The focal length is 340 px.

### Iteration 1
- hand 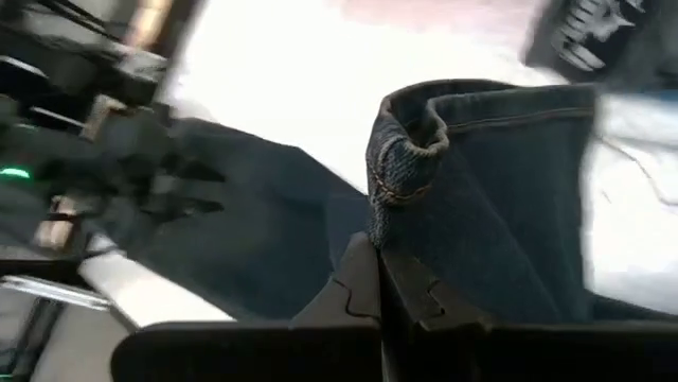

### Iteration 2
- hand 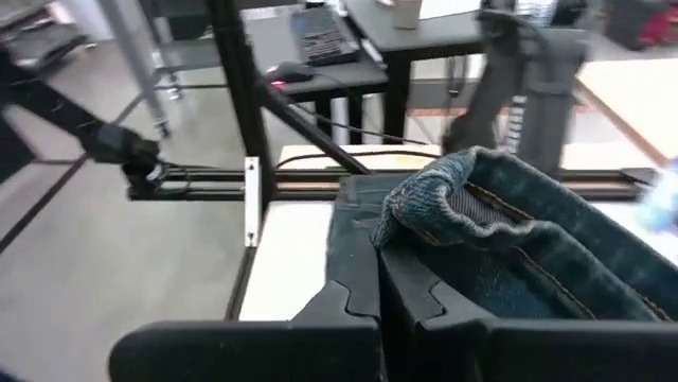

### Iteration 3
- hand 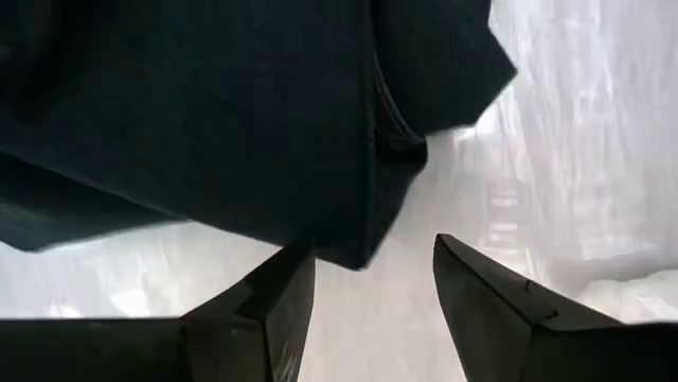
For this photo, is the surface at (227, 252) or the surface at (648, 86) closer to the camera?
The surface at (648, 86).
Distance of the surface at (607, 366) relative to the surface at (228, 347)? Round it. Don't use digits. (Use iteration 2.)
Four centimetres.
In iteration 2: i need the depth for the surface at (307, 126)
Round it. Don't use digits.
Fifty-five centimetres.
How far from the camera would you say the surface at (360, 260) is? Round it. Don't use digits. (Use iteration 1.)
Eight centimetres.
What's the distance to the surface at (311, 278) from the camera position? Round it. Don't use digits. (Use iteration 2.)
Fifty-three centimetres.
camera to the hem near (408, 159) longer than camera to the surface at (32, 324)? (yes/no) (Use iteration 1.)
No.
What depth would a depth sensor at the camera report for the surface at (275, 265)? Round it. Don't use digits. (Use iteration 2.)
Fifty-five centimetres.
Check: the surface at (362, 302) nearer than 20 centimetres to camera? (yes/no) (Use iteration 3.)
Yes.
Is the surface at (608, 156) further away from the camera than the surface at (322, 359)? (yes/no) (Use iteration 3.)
No.
